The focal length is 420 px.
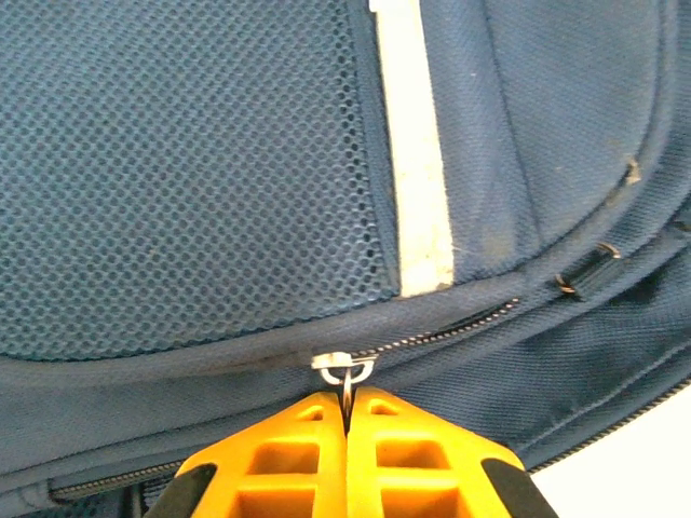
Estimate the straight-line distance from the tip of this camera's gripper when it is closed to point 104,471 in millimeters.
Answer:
58

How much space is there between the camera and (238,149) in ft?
0.252

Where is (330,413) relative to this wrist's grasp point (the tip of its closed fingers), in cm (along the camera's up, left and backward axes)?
(0.5, 0.3, 1.5)

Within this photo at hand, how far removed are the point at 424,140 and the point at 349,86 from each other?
18 millimetres

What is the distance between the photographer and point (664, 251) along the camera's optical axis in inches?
3.29

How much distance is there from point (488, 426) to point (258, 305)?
0.061 m

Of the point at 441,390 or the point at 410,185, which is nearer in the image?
the point at 410,185

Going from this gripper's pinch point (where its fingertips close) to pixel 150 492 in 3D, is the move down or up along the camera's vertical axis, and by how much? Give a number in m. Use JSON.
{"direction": "down", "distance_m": 0.026}

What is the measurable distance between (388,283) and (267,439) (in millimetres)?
34

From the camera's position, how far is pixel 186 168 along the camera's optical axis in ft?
0.253

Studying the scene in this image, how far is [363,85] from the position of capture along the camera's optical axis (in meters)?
0.078

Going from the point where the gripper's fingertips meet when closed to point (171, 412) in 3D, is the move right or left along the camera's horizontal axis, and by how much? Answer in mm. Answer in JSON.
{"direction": "left", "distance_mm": 36}

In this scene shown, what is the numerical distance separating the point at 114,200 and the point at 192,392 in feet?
0.135

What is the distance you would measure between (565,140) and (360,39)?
0.042 metres

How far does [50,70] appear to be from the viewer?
79mm

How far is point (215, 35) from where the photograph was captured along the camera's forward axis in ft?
0.259

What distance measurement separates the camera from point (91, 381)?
73mm

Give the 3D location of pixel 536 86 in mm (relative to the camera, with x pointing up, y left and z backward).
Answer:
(31, -36, -77)

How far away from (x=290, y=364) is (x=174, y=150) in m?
0.045

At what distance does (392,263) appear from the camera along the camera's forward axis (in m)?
0.073

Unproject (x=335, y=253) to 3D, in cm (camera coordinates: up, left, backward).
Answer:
(0.1, 0.1, -7.5)

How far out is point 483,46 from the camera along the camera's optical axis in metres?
0.077

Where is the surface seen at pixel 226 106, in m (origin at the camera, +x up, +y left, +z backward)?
(0.028, 0.021, -0.077)

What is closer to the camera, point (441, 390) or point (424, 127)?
point (424, 127)
